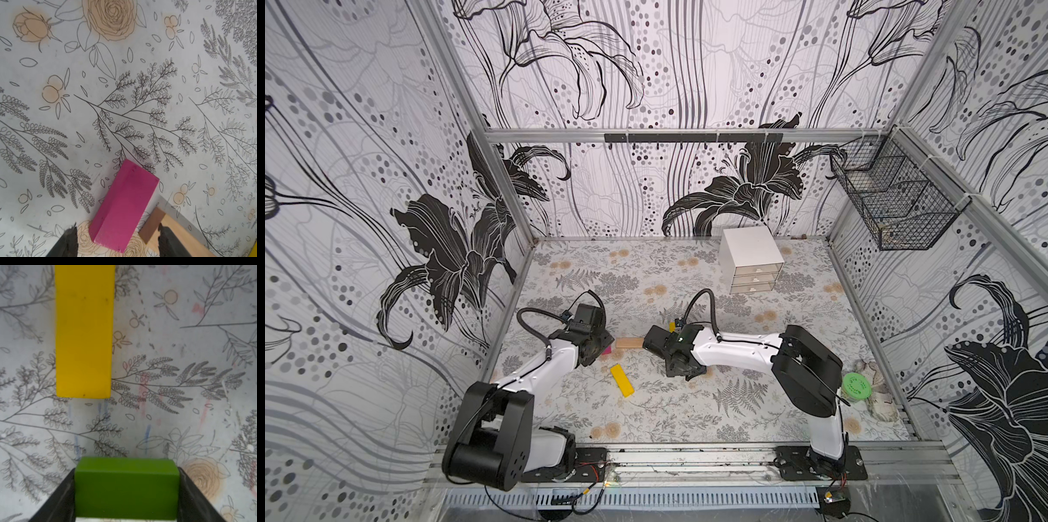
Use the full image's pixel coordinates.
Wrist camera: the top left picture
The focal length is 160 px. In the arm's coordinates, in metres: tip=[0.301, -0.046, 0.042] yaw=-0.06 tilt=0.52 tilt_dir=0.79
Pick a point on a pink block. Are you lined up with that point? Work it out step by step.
Pink block: at (124, 204)
Where the gripper would land: (103, 214)
Offset right in the image ≈ 0.017 m
Offset up in the image ≈ 0.005 m
Image right, in the arm's axes = (cos(yaw), sin(yaw)) = (cos(-0.06), sin(-0.06)) = (0.998, -0.060)
Image up, in the arm's axes = (-sin(yaw), cos(yaw)) = (0.060, 0.998)
Move = offset right × image right + offset up × image up = 0.017 × (0.998, -0.060) + 0.005 × (0.060, 0.998) = (0.017, 0.004) m
New position = tip + move = (0.301, -0.046) + (0.017, 0.004) = (0.318, -0.042) m
Length of the move = √(0.017² + 0.004²) = 0.017 m
Lined up (within 0.02 m)? 0.017 < 0.02, so yes
